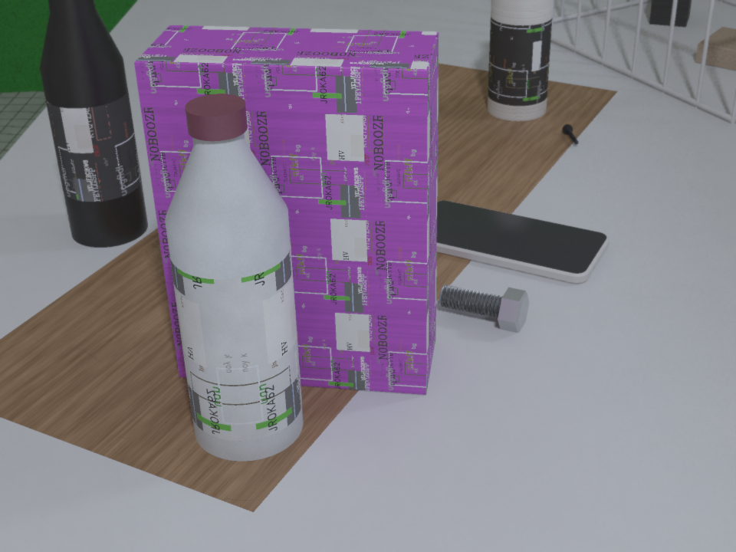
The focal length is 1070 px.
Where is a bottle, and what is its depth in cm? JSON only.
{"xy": [234, 290], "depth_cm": 55.4}
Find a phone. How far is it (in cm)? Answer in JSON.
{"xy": [518, 242], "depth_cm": 80.4}
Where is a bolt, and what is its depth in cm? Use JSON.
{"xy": [569, 131], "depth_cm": 98.0}
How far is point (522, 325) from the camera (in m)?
0.72
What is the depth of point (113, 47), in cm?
77.6
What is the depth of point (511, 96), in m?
1.01
